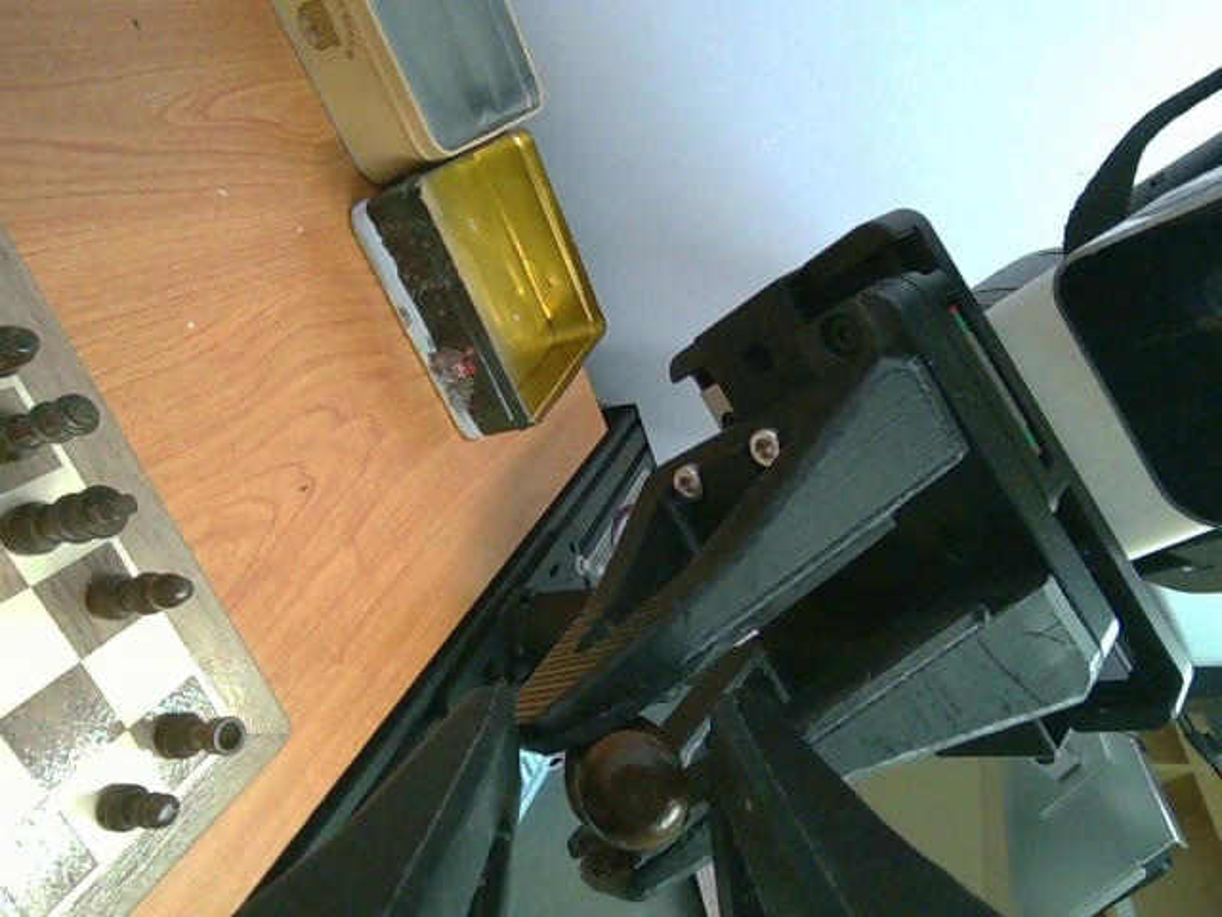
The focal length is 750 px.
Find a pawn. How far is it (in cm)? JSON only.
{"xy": [128, 807], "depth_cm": 25.0}
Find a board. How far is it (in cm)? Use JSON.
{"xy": [86, 682], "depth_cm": 25.6}
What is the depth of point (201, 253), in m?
0.353
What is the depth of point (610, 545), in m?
0.683
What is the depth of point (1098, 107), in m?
0.547
